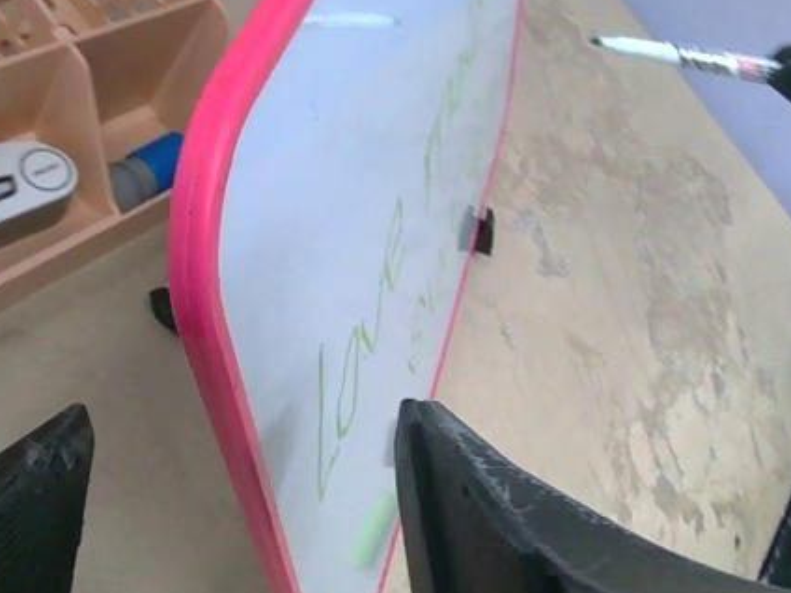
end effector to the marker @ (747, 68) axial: 24 centimeters
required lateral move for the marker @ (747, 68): right
